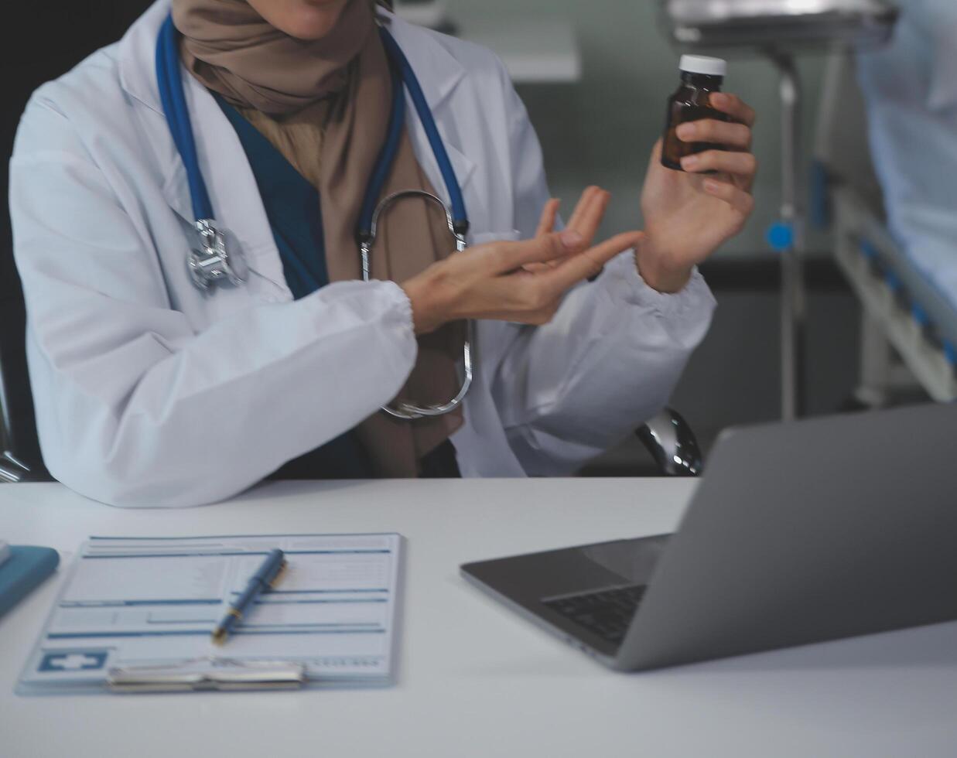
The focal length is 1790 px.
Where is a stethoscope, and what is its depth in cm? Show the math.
Location: (237, 266)
Endpoints: (162, 100), (472, 323)
Span in pixels = sqrt((472 - 162)**2 + (323 - 100)**2) = 382 px
Physical span ~ 32.7 cm
Depth = focal length * physical span / span in pixels = 1790 * 32.7 / 382 = 153.2 cm
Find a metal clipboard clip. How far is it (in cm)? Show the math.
Location: (208, 676)
Endpoints: (106, 680), (303, 674)
Span in pixels = sqrt((303 - 106)**2 + (680 - 674)**2) = 197 px
Physical span ~ 11.8 cm
Depth = focal length * physical span / span in pixels = 1790 * 11.8 / 197 = 107.2 cm
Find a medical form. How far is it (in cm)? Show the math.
Location: (197, 595)
Endpoints: (48, 620), (395, 597)
Span in pixels = sqrt((395 - 48)**2 + (620 - 597)**2) = 348 px
Physical span ~ 22.4 cm
Depth = focal length * physical span / span in pixels = 1790 * 22.4 / 348 = 115.2 cm
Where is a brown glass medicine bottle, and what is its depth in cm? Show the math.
Location: (692, 106)
Endpoints: (671, 168), (708, 57)
Span in pixels = sqrt((708 - 671)**2 + (168 - 57)**2) = 117 px
Physical span ~ 9.1 cm
Depth = focal length * physical span / span in pixels = 1790 * 9.1 / 117 = 139.2 cm
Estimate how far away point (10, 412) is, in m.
1.585
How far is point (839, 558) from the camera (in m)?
1.054
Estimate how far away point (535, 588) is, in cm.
117.6
